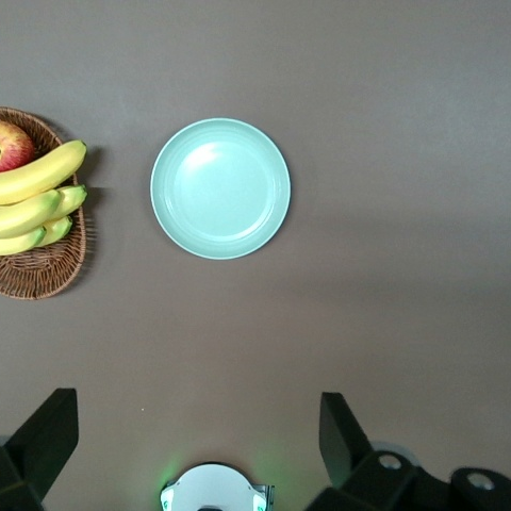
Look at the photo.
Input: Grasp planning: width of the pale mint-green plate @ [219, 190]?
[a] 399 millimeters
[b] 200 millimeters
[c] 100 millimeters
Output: [b] 200 millimeters
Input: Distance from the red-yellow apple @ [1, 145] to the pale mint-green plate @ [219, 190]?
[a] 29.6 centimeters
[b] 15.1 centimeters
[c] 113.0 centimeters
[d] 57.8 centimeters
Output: [a] 29.6 centimeters
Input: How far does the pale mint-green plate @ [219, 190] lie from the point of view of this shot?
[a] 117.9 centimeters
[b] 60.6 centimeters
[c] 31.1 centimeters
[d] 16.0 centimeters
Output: [b] 60.6 centimeters
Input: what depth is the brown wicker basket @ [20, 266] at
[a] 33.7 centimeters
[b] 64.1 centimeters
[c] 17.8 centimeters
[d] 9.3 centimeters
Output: [b] 64.1 centimeters
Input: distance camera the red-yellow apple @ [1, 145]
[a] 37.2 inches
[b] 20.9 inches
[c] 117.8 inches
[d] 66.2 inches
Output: [b] 20.9 inches
